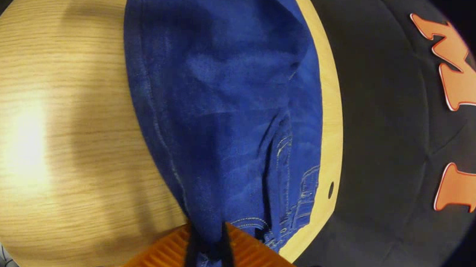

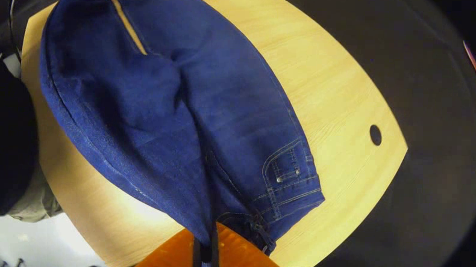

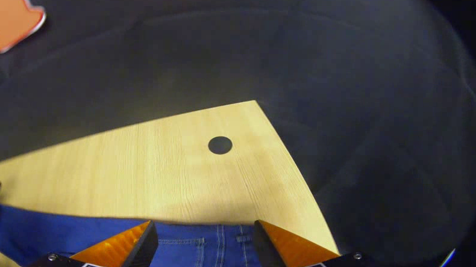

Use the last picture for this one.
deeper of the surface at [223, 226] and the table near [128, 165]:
table near [128, 165]
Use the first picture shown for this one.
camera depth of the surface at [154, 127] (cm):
9.4
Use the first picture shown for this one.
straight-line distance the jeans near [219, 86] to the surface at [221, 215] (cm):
10.0
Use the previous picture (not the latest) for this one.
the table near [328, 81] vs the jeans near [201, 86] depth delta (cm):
9.1
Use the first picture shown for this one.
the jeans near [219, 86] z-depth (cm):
12.4
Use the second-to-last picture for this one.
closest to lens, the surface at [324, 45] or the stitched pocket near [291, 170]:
stitched pocket near [291, 170]
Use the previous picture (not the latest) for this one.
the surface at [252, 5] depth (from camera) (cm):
35.1
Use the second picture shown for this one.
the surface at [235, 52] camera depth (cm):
27.6
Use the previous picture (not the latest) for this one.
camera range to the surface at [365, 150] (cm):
33.4
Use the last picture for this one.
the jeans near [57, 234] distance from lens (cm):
18.5
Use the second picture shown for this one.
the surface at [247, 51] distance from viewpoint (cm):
28.2
